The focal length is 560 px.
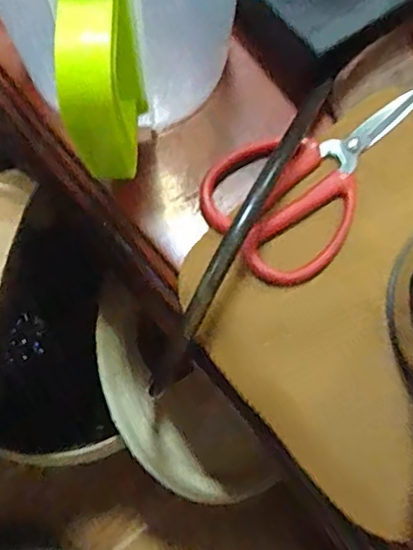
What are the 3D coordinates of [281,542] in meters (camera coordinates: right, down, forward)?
(0.086, 0.310, 0.664)

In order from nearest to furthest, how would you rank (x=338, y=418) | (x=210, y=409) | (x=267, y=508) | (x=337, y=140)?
(x=338, y=418), (x=337, y=140), (x=210, y=409), (x=267, y=508)

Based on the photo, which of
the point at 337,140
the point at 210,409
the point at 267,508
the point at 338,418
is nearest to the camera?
the point at 338,418

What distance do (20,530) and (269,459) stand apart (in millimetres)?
398

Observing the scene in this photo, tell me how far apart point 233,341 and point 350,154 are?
0.123 metres

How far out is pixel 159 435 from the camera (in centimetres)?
43.6

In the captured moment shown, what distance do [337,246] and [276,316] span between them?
50 mm

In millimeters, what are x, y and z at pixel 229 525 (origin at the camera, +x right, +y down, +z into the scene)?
(26, 296, 674)

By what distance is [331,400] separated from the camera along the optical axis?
279 millimetres

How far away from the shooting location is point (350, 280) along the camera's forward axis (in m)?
0.293

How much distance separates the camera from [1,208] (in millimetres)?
298

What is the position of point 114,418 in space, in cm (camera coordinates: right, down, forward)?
(-6.9, 10.7, 41.8)

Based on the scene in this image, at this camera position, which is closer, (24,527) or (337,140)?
(337,140)

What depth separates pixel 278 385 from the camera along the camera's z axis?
285 mm

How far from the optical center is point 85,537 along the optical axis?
2.228 feet

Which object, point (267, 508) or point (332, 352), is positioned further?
point (267, 508)

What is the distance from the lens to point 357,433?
275mm

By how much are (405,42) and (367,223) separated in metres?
0.117

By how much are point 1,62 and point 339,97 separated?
7.99 inches

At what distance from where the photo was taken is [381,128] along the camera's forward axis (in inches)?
12.39

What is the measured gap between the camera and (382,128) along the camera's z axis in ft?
1.033

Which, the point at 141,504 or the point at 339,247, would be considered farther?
the point at 141,504

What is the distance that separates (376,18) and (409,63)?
0.048 m
